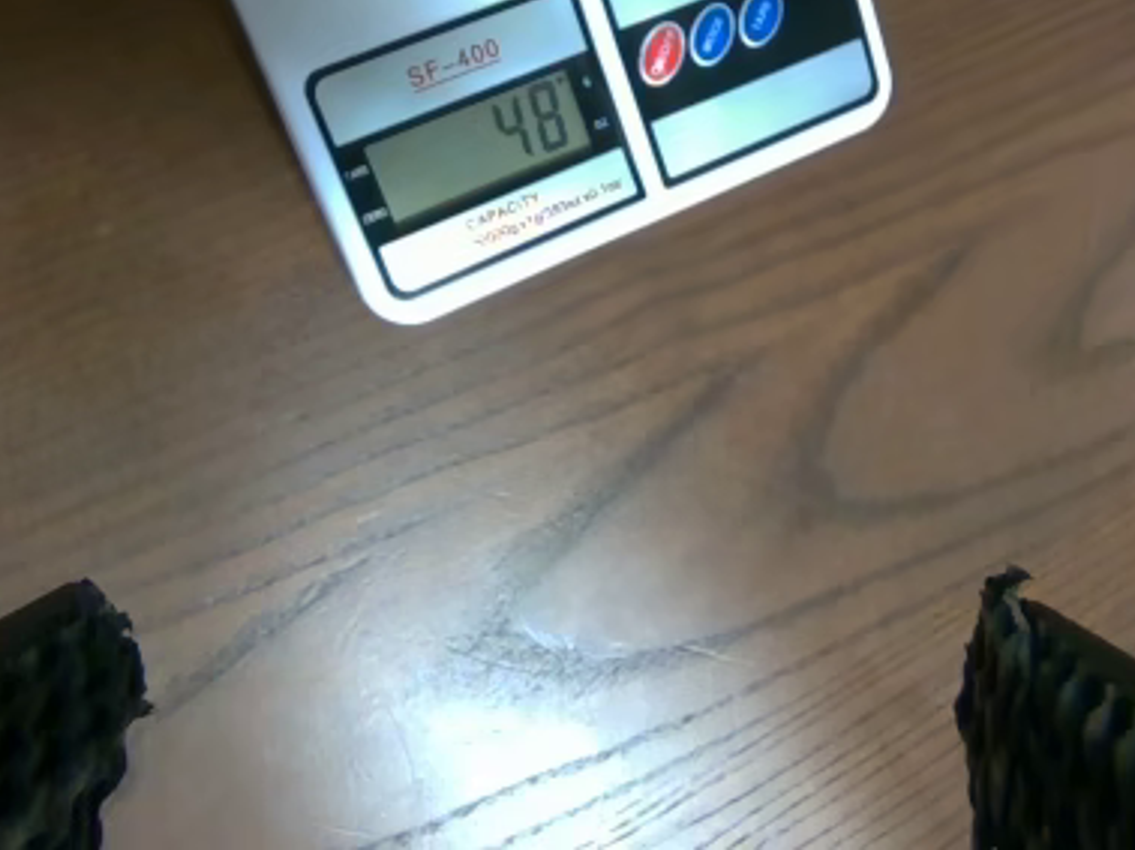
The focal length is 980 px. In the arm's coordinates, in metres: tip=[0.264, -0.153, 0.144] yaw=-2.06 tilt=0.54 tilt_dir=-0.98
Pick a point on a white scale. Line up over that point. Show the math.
White scale: pixel (565, 37)
Going straight down, the gripper lands at: (384, 453)
Offset right in the image ≈ 0.037 m
Offset up in the image ≈ 0.100 m
Image right, in the arm's axes = (cos(yaw), sin(yaw)) = (cos(-2.06), sin(-2.06)) = (-0.470, -0.883)
Image up, in the arm's axes = (-sin(yaw), cos(yaw)) = (0.883, -0.470)
Move = offset right × image right + offset up × image up = 0.037 × (-0.470, -0.883) + 0.100 × (0.883, -0.470) = (0.071, -0.080) m
New position = tip + move = (0.264, -0.153) + (0.071, -0.080) = (0.335, -0.233) m
Length of the move = √(0.071² + (-0.080)²) = 0.107 m
Lined up to begin with (within 0.02 m)? 0.107 ≥ 0.02, so no
